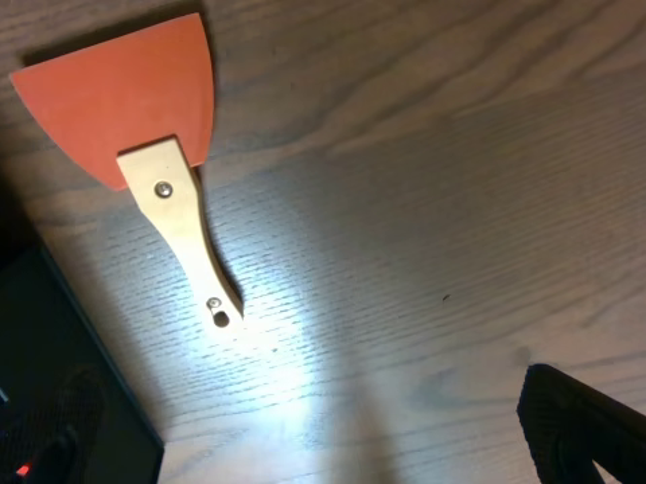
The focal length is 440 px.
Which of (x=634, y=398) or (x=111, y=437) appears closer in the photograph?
(x=111, y=437)

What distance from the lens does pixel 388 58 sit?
23.9 centimetres

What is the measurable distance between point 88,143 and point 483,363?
0.988ft

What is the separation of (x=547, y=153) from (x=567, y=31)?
0.224 feet

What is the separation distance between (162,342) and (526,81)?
0.913ft

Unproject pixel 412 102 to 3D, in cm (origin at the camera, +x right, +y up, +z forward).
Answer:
(5.1, 7.9, 24.9)

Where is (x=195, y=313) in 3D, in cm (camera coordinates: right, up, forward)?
(-8.4, -4.7, 28.4)

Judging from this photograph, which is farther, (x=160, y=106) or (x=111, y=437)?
(x=111, y=437)

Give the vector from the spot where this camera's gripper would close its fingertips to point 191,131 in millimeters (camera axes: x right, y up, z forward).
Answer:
(-66, 93, 134)

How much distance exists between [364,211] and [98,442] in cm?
21.3

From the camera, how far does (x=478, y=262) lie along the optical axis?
0.969ft

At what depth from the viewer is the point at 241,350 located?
299mm

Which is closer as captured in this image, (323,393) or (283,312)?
(283,312)

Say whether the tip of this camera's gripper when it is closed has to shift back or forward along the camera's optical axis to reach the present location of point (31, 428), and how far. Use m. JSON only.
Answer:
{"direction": "back", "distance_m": 0.024}

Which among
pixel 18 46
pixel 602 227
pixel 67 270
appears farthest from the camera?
pixel 602 227

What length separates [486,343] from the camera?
322 millimetres

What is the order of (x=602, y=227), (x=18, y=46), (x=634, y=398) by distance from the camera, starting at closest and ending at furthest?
(x=18, y=46) < (x=602, y=227) < (x=634, y=398)

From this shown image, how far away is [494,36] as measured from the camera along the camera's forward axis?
0.241 m

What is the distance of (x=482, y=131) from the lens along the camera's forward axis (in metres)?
0.261

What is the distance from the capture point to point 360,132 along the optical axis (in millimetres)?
253

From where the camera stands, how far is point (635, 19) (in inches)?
9.73

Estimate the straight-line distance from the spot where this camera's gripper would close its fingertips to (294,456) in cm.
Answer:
28.3

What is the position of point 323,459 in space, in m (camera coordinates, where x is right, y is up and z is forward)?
(0.000, -0.173, 0.348)

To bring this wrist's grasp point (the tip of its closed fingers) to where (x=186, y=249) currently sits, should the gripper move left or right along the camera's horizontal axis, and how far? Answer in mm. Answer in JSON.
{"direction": "left", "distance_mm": 76}

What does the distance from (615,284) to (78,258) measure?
0.362m

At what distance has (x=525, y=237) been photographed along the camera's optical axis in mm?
292

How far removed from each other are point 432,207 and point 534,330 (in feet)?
0.426
